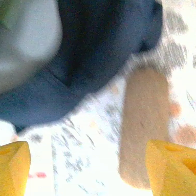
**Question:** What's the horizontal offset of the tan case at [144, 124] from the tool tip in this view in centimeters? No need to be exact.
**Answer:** 8 centimetres to the right

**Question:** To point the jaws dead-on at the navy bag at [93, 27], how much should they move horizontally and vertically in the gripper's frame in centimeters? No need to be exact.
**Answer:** 1 centimetre to the right, then 4 centimetres up

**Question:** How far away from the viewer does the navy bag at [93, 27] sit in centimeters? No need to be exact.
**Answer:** 15 centimetres

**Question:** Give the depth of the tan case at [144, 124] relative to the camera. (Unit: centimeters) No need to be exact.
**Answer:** 27 centimetres

